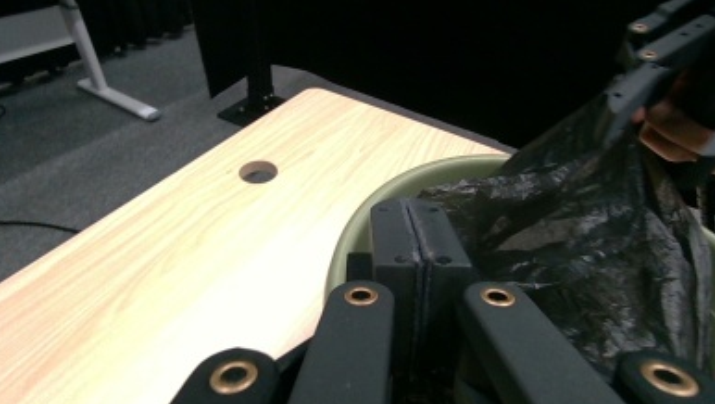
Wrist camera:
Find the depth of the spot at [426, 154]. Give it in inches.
about 23.2 inches

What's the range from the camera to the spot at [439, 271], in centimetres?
about 7.9 centimetres

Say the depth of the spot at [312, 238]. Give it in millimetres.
about 452 millimetres

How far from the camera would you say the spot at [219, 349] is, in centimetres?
about 34.9 centimetres

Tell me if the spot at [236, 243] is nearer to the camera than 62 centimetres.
yes

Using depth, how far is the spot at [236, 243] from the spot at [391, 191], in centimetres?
about 27.0 centimetres

